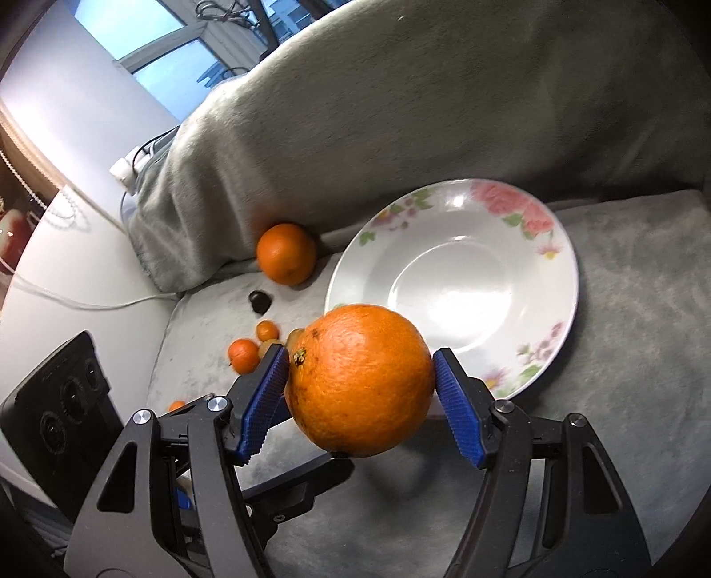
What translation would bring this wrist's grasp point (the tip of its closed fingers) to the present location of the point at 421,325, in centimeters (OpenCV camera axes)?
(4.5, -0.5, 6.1)

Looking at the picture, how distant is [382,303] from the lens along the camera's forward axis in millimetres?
212

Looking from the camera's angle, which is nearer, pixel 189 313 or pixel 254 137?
pixel 254 137

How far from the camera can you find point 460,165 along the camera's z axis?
0.610 feet

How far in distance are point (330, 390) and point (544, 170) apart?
200 millimetres

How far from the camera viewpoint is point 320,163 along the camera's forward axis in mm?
202

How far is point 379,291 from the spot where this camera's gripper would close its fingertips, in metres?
0.09

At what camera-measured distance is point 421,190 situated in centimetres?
21.8

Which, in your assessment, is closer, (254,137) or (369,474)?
(369,474)

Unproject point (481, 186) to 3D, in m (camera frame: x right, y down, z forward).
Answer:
(0.096, -0.074, 0.188)

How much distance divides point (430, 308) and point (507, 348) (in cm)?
6.7

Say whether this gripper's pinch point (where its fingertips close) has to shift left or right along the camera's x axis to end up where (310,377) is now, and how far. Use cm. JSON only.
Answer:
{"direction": "left", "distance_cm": 2.0}

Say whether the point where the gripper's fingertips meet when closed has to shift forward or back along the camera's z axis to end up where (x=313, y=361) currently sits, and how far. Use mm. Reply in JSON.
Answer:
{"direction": "back", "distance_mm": 26}

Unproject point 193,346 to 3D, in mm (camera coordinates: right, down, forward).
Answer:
(-261, 104, 370)

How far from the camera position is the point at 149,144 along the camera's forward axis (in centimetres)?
28.9

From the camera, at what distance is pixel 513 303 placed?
155 mm

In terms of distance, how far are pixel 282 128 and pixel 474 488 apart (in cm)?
26.9

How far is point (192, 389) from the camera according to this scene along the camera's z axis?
0.32 meters

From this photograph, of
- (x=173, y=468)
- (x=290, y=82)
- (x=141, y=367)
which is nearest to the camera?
(x=173, y=468)

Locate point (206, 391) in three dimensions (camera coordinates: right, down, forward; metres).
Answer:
(-0.195, 0.142, 0.294)

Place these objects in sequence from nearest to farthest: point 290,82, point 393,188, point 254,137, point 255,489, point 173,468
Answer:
point 173,468, point 255,489, point 290,82, point 254,137, point 393,188

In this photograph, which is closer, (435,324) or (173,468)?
(173,468)

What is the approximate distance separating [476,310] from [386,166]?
0.13 m

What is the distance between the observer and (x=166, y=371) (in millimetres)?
391

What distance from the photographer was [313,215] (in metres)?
0.26

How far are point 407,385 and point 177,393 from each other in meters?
0.41

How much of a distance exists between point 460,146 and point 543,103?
0.236ft
